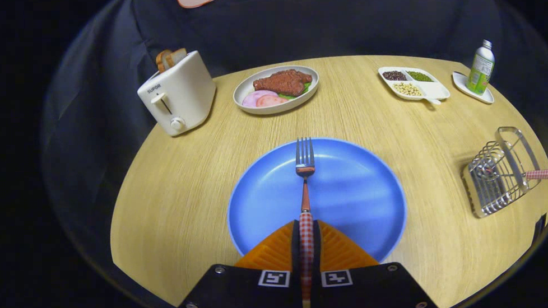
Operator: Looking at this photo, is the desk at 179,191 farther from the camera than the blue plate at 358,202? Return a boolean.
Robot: true
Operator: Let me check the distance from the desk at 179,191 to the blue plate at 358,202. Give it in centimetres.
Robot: approx. 28.0 centimetres
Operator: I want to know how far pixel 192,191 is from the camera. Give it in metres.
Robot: approx. 0.276 metres
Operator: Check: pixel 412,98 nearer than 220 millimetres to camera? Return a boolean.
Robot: false
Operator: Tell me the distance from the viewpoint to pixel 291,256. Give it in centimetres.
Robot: approx. 9.2 centimetres
